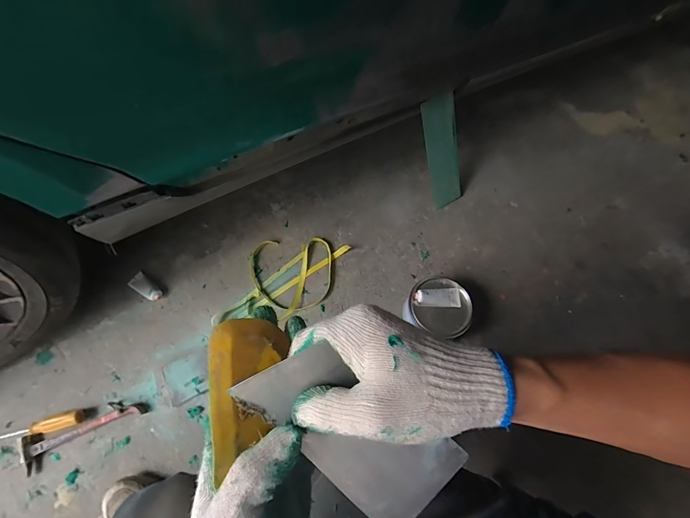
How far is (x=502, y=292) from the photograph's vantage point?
0.84 metres

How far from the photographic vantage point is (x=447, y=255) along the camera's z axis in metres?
0.89

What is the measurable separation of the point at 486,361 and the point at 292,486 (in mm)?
156

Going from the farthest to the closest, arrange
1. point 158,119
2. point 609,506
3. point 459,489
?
point 609,506 > point 158,119 > point 459,489

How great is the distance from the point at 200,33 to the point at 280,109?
157 mm

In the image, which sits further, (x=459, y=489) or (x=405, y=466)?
(x=459, y=489)

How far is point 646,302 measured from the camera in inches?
33.26

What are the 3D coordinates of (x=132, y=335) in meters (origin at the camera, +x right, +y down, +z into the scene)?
(-0.516, 0.185, 0.783)

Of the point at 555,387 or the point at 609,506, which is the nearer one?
the point at 555,387

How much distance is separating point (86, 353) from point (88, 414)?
5.69 inches

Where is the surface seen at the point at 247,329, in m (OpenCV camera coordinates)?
(-0.070, 0.051, 0.231)

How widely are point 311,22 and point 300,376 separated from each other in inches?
20.06

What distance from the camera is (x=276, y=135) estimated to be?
618mm

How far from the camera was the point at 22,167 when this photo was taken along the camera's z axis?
43.8 centimetres

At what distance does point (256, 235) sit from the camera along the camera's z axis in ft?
2.99

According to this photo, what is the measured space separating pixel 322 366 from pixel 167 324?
2.414ft

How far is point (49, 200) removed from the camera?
0.49m

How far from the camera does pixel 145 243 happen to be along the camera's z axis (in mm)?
879

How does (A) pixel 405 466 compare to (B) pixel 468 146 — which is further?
(B) pixel 468 146

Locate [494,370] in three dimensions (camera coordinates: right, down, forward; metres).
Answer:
(0.088, 0.066, 0.190)

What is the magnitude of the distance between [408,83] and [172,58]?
46.9cm

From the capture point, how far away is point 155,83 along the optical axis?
48.6 cm

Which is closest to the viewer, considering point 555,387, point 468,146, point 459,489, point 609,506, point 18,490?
point 555,387
